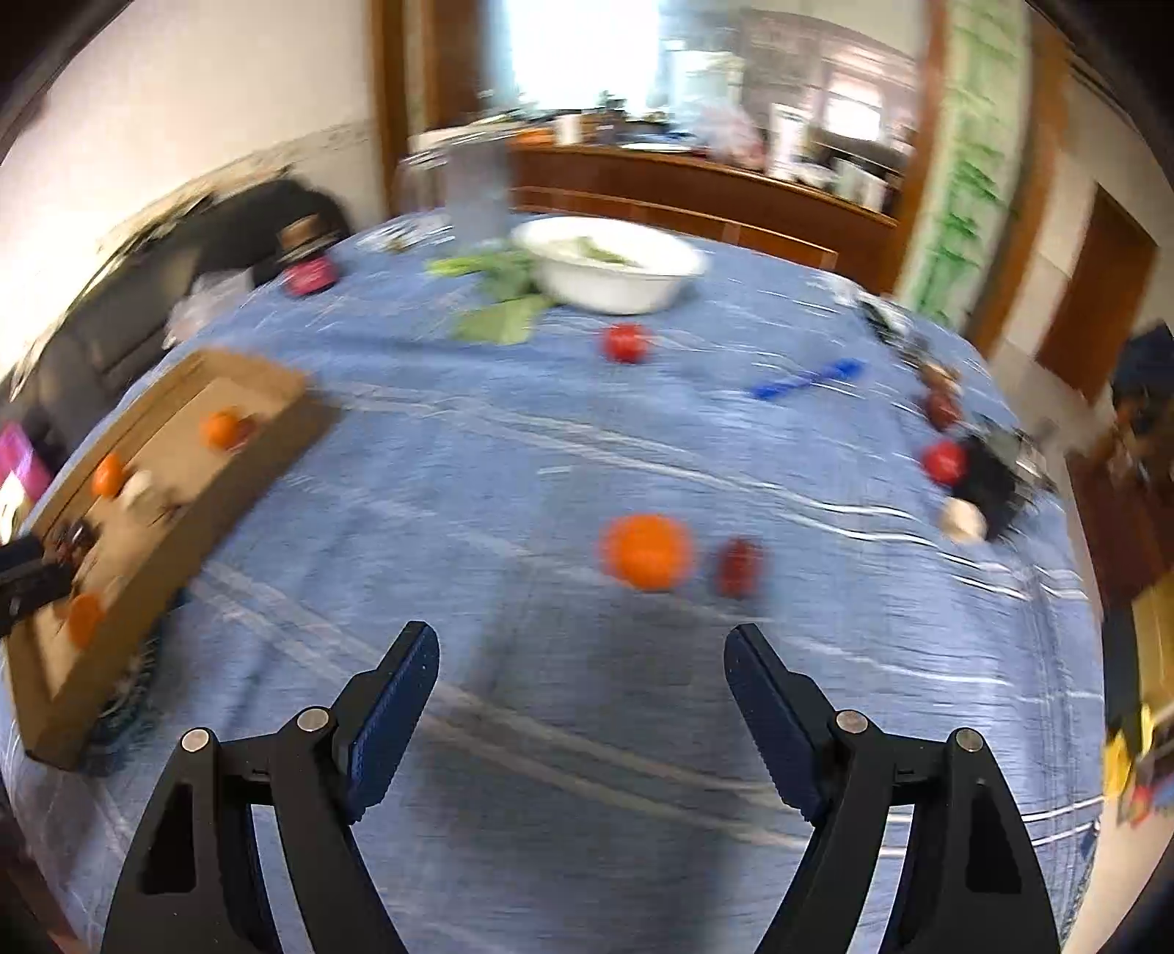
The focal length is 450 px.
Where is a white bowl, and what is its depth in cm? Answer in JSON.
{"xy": [610, 265], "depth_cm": 29.0}
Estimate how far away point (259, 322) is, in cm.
35.9
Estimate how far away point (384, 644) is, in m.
0.167
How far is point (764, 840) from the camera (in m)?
0.118
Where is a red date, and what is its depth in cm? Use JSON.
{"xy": [738, 566], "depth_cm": 18.7}
